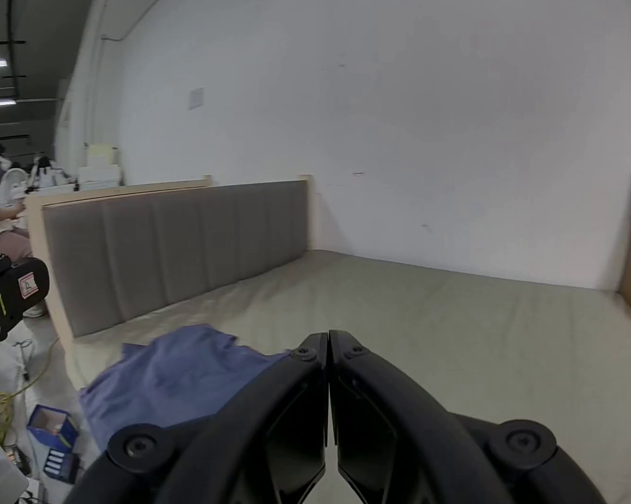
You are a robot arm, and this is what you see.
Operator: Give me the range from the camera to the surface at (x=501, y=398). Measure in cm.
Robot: Roughly 38.9 centimeters
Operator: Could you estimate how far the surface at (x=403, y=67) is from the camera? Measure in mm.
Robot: Roughly 931 millimeters
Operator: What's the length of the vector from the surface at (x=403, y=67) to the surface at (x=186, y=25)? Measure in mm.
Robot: Roughly 2184 millimeters
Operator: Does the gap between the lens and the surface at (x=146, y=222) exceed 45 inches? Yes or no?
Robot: No
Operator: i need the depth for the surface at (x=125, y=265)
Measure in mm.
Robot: Roughly 648 millimeters
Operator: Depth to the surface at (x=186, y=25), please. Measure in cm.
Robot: Roughly 170.2 centimeters
